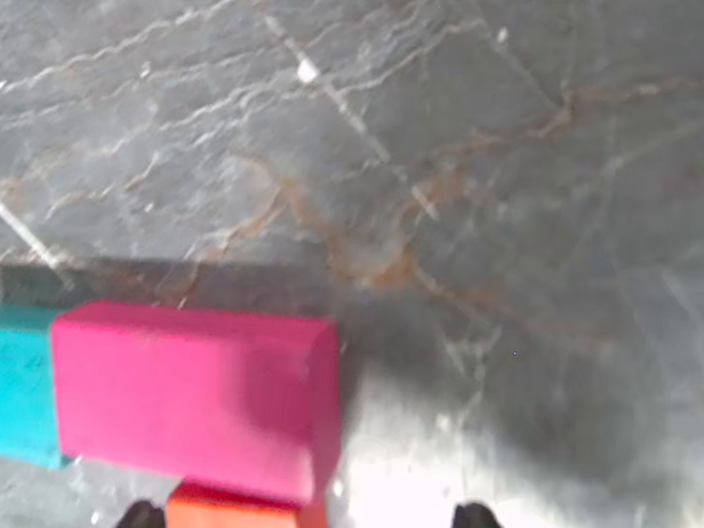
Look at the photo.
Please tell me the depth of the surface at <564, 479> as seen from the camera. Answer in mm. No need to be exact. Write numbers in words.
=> one hundred fifteen millimetres
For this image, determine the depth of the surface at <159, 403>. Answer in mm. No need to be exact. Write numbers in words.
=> one hundred twenty-three millimetres
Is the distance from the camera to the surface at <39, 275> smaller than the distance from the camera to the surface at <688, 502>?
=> no
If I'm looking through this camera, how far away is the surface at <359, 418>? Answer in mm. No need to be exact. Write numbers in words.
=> one hundred twenty-six millimetres
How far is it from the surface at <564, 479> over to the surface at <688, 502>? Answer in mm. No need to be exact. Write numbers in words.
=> nineteen millimetres
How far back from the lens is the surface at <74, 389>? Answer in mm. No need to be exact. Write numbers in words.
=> one hundred twenty-nine millimetres
